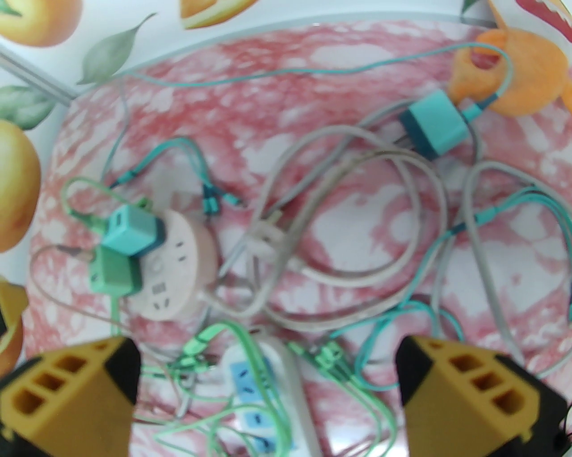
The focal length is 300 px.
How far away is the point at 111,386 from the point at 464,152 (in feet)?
0.866

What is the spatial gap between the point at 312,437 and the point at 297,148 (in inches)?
9.19

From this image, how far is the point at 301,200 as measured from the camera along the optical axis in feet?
0.796

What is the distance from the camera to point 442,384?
60 millimetres

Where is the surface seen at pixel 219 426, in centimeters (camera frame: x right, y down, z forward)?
(-4.3, 18.7, 21.0)

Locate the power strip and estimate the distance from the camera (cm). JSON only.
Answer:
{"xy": [277, 365], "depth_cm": 18.9}

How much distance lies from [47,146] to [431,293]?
0.730 m

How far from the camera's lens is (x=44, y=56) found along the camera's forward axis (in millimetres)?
382

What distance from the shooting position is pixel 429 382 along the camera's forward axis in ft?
0.221

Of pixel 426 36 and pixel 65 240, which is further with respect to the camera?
pixel 65 240

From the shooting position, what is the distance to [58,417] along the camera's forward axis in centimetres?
4.2

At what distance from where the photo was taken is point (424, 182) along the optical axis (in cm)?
20.6

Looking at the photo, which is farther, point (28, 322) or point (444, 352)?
point (28, 322)

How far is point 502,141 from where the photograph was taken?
0.598 ft

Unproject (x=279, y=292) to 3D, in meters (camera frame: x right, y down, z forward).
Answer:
(0.009, 0.060, 0.231)

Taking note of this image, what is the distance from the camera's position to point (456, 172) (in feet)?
0.643

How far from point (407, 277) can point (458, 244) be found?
4.7 cm

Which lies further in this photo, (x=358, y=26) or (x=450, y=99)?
(x=358, y=26)
